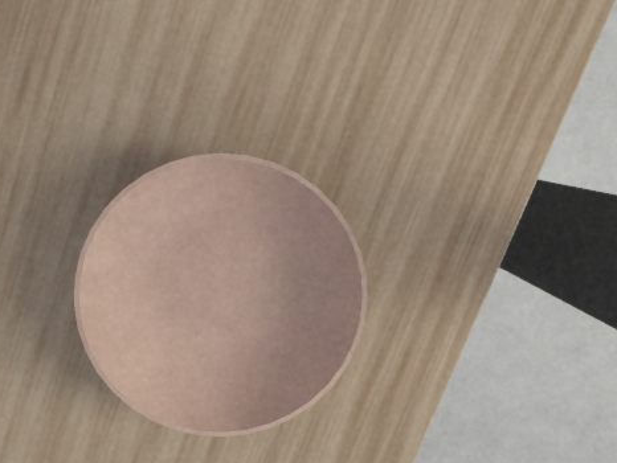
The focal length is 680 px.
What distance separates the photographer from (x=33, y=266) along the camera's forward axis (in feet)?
1.321

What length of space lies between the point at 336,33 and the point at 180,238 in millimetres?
153

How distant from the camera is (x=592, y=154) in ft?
4.496

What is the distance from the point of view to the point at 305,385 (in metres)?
0.413

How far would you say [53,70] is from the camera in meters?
0.386

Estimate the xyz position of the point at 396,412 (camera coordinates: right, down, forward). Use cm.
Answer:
(5.8, 12.0, 45.2)

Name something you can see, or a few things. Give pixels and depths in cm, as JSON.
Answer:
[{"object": "bowl", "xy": [220, 294], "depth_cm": 41.8}]

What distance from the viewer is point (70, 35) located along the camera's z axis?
15.11 inches

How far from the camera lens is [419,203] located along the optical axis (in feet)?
1.410

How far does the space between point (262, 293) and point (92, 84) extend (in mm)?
162

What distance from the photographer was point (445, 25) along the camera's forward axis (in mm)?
414

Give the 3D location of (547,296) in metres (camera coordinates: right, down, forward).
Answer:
(0.478, 0.133, 1.409)

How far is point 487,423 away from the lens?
1.440 m
